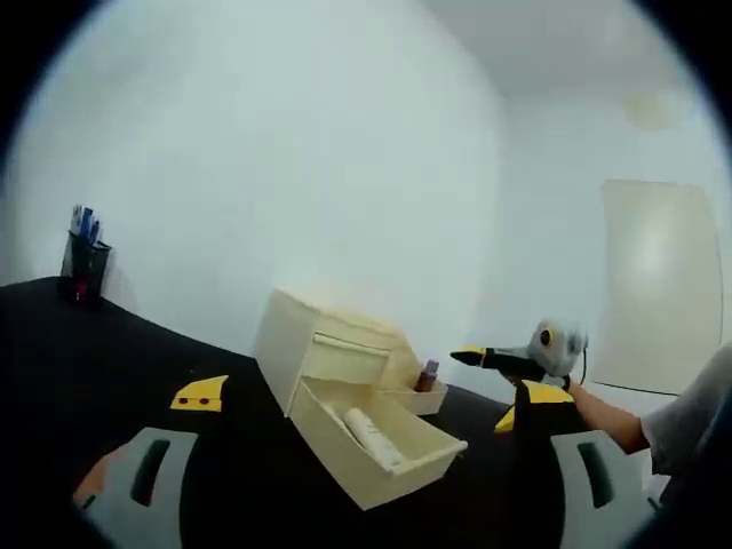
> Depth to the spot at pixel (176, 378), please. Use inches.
7.9
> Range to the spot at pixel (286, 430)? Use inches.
8.8
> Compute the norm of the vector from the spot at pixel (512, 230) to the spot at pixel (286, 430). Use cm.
100.0
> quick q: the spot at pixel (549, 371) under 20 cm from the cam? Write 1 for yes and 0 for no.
0
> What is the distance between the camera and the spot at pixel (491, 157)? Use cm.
93.6
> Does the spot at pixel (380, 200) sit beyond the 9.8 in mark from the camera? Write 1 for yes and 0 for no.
1
